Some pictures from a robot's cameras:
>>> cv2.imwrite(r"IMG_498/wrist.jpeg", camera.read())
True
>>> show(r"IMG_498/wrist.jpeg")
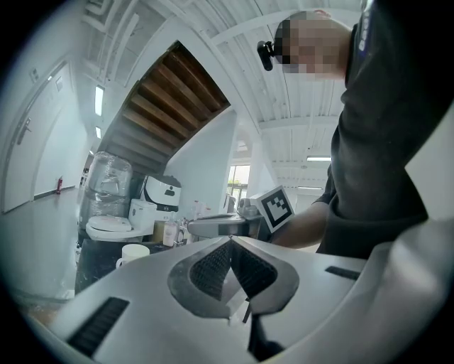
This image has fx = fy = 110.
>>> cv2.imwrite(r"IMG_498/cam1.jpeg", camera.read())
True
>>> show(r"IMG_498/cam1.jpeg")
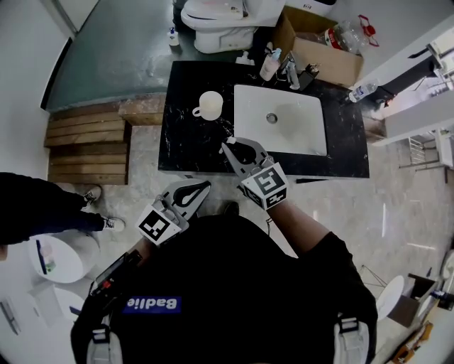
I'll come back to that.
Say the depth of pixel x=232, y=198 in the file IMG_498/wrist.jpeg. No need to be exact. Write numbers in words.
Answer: Seven feet
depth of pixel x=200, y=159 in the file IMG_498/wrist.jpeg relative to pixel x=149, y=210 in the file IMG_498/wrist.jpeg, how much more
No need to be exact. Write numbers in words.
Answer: Three feet
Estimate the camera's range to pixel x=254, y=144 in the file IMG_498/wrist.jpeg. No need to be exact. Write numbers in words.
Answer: Eight feet
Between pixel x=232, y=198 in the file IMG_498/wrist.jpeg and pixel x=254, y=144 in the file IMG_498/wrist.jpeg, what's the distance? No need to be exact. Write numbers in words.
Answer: Four feet
